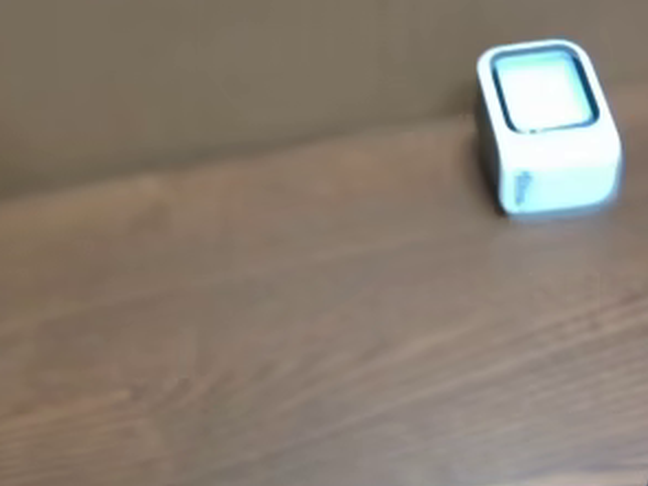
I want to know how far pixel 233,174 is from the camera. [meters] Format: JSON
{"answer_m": 0.673}
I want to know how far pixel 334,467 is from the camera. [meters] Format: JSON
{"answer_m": 0.444}
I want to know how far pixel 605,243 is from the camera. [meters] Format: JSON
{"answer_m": 0.570}
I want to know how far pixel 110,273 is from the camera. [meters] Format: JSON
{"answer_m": 0.585}
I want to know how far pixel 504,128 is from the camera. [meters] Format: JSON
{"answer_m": 0.576}
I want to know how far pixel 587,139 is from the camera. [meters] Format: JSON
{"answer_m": 0.566}
